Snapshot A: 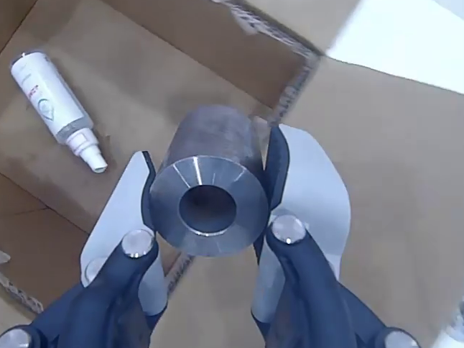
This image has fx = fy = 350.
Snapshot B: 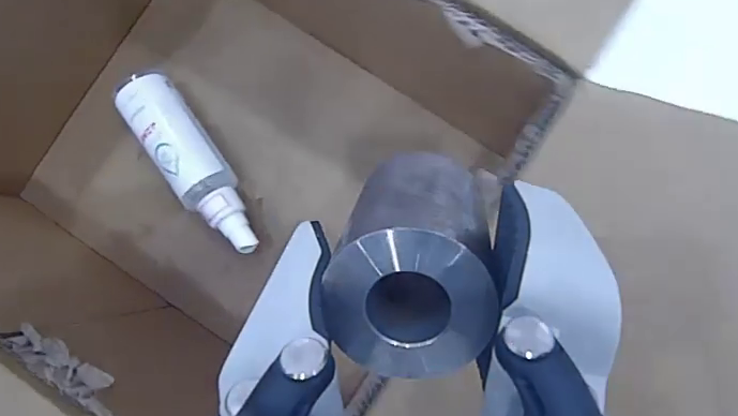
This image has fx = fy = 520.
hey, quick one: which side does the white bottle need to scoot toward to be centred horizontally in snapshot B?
right

